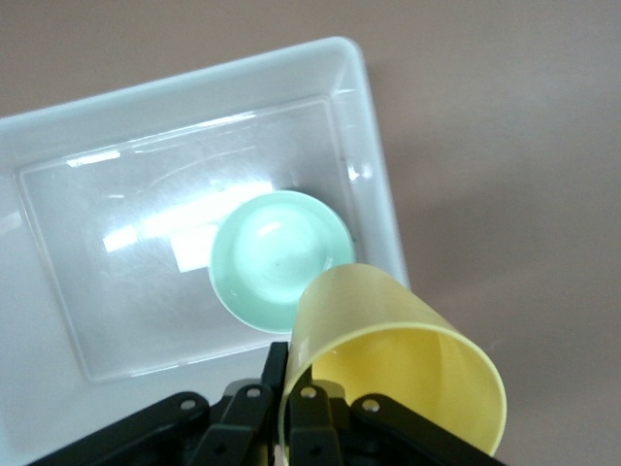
Point to the box, then give the depth in centimeters.
(381, 200), 26.7 cm
How far does pixel (304, 279) lie from the point of view of this shot?
35.4 cm
How far back from the lens is the bowl at (277, 257)?
35.1 cm
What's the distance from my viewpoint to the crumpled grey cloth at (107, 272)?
I can't answer that: there isn't a crumpled grey cloth in the photo.
